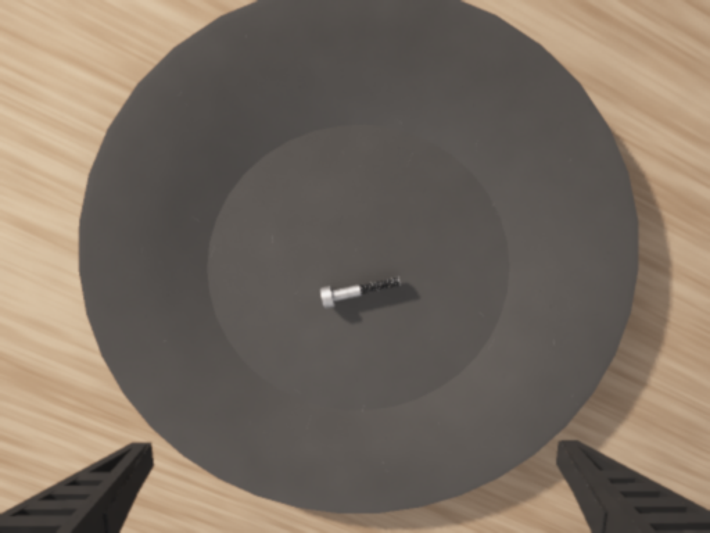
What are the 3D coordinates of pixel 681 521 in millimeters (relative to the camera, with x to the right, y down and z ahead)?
(57, 45, 93)

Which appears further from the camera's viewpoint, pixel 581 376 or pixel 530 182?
pixel 581 376

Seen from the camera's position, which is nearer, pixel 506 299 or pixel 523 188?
pixel 523 188

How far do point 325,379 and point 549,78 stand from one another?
16.1 cm

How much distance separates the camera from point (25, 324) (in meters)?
0.249

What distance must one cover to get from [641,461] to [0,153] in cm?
33.5

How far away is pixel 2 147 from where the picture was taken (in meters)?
0.223

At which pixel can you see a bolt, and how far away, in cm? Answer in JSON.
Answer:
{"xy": [354, 290], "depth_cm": 23.2}

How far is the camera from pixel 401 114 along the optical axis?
0.214m

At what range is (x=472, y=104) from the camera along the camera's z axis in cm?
20.8

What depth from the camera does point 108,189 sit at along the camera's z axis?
0.213 m

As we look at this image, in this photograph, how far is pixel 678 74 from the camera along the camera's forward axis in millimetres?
215

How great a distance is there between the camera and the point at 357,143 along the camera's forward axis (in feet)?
0.719

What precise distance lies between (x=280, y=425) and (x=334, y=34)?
17.5 cm

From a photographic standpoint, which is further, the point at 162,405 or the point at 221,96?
the point at 162,405

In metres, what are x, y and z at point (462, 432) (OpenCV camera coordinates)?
(0.051, 0.079, 0.255)

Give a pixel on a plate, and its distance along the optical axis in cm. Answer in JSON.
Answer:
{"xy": [348, 196], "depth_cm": 22.6}

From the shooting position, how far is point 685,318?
24.9cm

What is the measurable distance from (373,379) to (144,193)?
0.431 feet
